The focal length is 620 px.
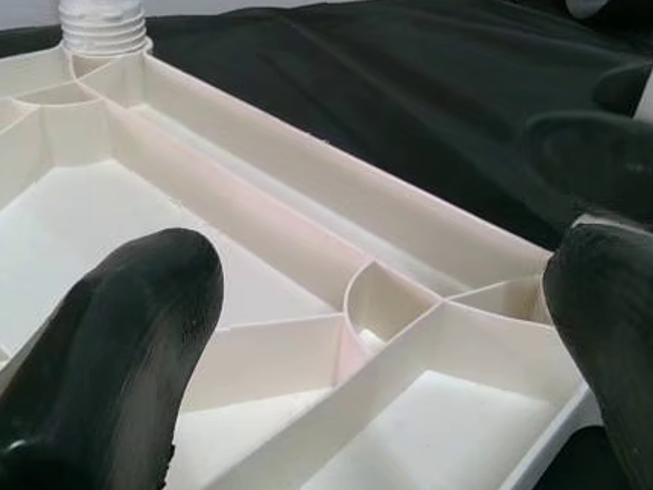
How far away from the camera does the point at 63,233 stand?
0.276 meters

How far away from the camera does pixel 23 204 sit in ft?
0.957

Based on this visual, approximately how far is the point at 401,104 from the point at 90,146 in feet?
0.645

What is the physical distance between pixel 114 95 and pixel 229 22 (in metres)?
0.189

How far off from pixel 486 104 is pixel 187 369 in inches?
14.08

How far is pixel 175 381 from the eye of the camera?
0.085 m

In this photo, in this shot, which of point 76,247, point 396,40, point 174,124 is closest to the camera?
point 76,247

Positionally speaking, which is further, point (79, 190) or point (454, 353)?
point (79, 190)

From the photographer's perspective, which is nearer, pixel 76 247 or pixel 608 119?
pixel 608 119

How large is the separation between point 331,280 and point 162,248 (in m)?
0.158

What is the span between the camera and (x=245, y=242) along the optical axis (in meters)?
0.280

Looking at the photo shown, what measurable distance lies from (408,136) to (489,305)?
17.4 cm

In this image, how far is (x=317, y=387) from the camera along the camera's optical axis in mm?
209

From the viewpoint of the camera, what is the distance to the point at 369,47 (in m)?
0.478

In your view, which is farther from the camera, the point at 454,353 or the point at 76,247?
the point at 76,247

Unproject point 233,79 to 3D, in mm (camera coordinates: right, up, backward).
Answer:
(-63, 113, -418)

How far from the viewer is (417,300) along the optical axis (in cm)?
21.8

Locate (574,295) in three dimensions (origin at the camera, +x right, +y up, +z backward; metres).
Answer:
(0.038, -0.008, -0.093)

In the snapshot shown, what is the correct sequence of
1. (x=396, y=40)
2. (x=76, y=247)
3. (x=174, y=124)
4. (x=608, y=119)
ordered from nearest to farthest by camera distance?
1. (x=608, y=119)
2. (x=76, y=247)
3. (x=174, y=124)
4. (x=396, y=40)

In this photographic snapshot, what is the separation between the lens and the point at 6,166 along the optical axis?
29.2 cm

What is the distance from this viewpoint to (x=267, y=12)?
1.734 ft

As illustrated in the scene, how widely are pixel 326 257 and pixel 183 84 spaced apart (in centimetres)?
16.1

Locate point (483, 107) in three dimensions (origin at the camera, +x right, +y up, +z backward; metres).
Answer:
(0.104, 0.091, -0.403)
